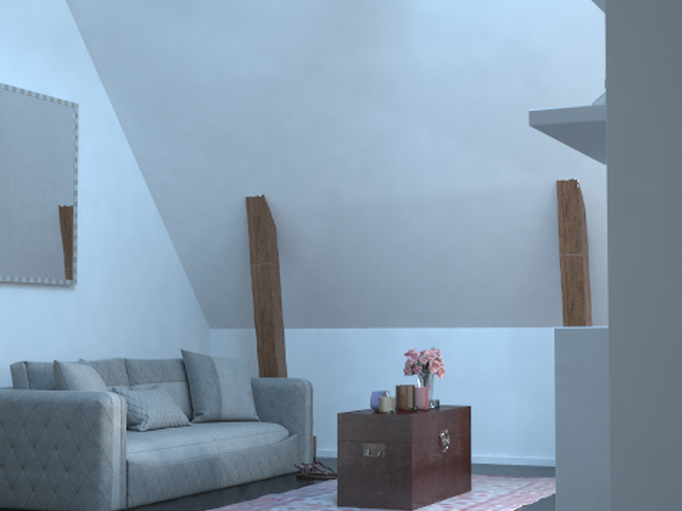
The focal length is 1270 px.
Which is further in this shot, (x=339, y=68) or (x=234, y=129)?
(x=234, y=129)

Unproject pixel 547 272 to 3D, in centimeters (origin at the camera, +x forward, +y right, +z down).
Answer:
(843, 138, 11)

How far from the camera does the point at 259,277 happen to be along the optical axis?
29.3 feet

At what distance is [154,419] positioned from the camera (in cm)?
748

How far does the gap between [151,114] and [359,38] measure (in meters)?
1.72

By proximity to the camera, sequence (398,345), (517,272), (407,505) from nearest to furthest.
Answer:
(407,505)
(517,272)
(398,345)

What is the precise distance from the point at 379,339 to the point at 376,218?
1.07 meters

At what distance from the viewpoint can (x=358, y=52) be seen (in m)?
7.86

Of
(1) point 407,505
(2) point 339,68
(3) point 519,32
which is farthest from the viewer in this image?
(2) point 339,68

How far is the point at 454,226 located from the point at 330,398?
178 centimetres

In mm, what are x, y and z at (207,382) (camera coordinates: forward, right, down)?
(8204, -857, 818)

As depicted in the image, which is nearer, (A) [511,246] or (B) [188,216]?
(A) [511,246]

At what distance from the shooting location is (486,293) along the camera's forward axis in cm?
873

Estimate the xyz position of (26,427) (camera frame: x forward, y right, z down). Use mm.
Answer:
(6584, -1614, 883)

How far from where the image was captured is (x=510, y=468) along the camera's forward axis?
8.52 metres

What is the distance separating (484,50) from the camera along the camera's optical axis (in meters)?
7.55

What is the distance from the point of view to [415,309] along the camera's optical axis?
9031 mm

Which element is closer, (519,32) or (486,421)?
(519,32)

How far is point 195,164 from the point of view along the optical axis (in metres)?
8.87

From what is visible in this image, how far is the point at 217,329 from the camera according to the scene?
984 centimetres

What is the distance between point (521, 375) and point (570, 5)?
9.07 ft

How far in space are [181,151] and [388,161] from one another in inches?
59.4

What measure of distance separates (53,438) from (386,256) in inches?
120
